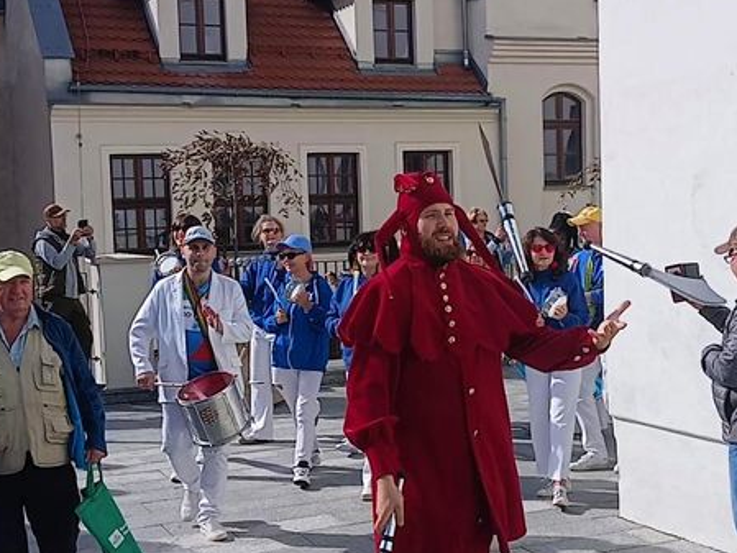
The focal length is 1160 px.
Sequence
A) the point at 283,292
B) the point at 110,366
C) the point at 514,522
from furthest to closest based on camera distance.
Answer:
the point at 110,366 > the point at 283,292 > the point at 514,522

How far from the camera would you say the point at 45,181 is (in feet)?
63.4

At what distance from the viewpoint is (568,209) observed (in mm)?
22906

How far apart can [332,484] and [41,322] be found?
13.0 ft

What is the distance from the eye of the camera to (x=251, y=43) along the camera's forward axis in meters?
21.1

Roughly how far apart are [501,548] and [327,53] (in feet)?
58.7

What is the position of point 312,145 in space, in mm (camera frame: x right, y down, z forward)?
(-1000, -2351, 20752)

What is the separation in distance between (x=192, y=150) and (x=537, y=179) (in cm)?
712

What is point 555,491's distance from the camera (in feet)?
26.6

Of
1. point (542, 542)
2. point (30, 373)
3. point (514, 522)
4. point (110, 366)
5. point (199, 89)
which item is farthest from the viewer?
point (199, 89)

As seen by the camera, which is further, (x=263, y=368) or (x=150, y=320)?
(x=263, y=368)

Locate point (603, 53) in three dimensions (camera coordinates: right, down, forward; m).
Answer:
(1.54, -1.46, 7.67)

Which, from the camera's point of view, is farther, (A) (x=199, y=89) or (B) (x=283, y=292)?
(A) (x=199, y=89)

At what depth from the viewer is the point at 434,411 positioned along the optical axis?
445 centimetres

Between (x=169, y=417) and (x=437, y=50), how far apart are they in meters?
15.9

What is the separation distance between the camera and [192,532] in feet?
25.6

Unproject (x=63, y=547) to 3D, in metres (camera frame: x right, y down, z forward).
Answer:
(-1.53, 1.36, 5.74)

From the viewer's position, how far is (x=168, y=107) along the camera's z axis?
19427 mm

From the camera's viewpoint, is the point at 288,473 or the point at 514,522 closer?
the point at 514,522

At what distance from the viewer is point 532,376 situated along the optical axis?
28.1 ft

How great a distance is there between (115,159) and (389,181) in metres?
5.07

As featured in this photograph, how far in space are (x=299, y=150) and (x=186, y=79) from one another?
91.7 inches

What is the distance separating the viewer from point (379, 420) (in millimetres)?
4273
